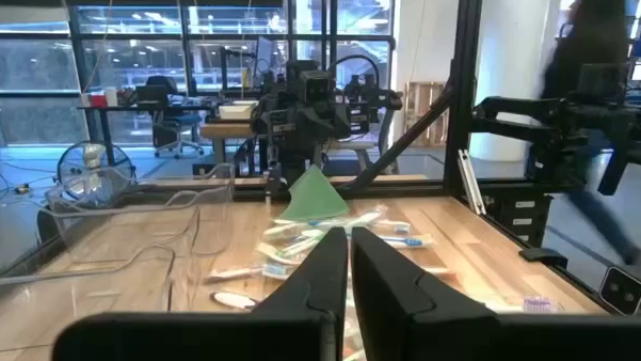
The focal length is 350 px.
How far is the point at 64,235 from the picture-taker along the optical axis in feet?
1.70

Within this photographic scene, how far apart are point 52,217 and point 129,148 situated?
3.88 m

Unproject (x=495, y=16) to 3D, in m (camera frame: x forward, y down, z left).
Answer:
(3.550, -1.699, -1.817)

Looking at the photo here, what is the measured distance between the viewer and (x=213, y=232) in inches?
23.82

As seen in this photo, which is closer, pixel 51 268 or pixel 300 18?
pixel 51 268

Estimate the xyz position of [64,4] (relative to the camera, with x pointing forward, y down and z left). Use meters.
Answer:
(3.932, -2.015, 2.937)

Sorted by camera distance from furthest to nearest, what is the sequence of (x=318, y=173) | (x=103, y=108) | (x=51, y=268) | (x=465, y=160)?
(x=103, y=108)
(x=465, y=160)
(x=318, y=173)
(x=51, y=268)

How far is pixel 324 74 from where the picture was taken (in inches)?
23.46

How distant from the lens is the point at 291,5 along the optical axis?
3.82 m

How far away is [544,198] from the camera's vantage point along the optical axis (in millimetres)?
793

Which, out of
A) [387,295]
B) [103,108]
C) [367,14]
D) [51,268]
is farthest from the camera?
[367,14]

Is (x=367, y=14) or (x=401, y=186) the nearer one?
(x=401, y=186)

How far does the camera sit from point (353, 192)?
774mm

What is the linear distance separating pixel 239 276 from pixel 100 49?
181.40 inches

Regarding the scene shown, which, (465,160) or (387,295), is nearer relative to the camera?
(387,295)

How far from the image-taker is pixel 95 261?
1.666ft

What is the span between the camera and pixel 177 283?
44.5cm

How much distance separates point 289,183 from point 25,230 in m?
0.44

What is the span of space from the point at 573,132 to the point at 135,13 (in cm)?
453.7

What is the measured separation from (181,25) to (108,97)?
116.1 cm

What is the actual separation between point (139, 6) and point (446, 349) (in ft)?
15.84

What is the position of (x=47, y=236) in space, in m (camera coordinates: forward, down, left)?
(0.528, 0.087, 0.422)

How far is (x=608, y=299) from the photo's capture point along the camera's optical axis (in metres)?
0.39
